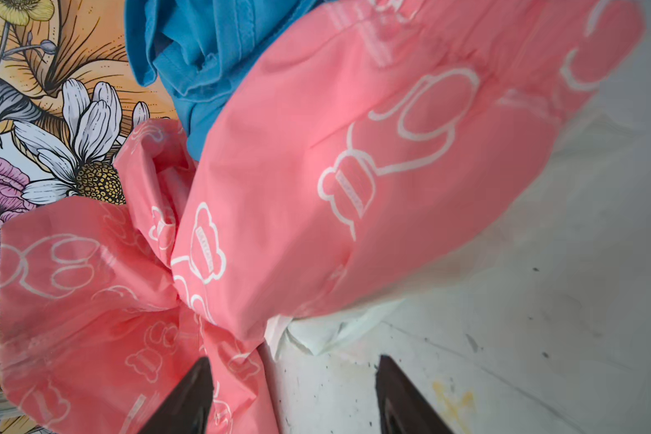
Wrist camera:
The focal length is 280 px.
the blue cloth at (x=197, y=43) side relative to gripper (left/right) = Left
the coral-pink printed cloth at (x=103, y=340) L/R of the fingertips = Left
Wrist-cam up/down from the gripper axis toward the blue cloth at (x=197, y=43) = Up
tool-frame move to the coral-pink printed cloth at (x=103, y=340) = 14.8 cm left, 9.6 cm down, 9.5 cm forward
